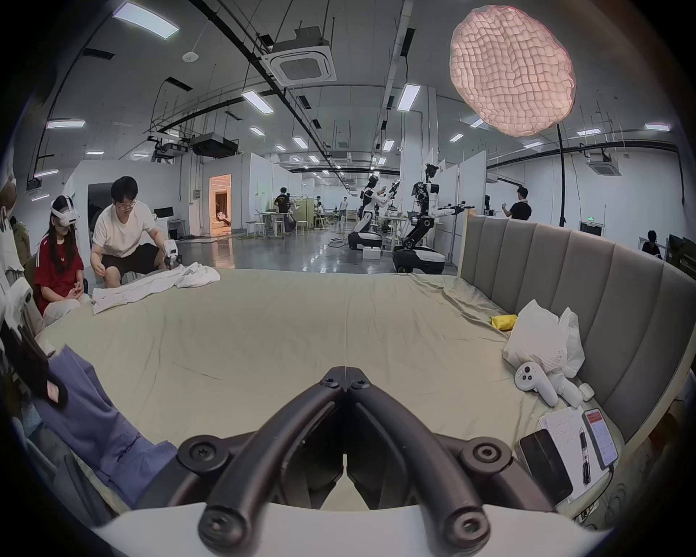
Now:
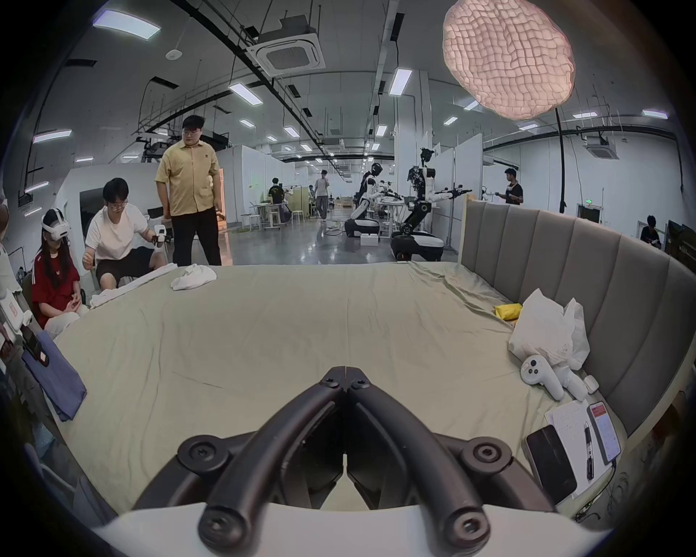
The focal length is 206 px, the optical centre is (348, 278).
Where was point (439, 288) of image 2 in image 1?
[438, 298]
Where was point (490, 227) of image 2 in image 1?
[489, 241]
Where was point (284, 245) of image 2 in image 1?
[287, 254]
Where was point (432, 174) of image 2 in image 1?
[436, 190]
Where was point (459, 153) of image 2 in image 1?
[463, 170]
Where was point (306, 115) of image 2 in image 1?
[315, 126]
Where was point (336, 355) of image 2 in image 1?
[334, 356]
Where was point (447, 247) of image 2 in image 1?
[448, 263]
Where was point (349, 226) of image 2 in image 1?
[353, 239]
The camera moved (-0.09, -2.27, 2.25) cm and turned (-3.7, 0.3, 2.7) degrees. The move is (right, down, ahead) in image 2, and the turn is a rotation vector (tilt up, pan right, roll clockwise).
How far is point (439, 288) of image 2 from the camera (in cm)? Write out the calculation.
In image 1: (438, 298)
Lens distortion: small
Without the rotation = (438, 298) rotated by (3.7, -0.3, -2.7) degrees = (437, 280)
Parallax in y = 280 - 288 = -8 px, too small to triangulate
Depth ≈ 74.9 cm
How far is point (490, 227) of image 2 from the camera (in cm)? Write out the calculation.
In image 1: (489, 241)
Lens distortion: too large to triangulate
Depth ≈ 72.8 cm
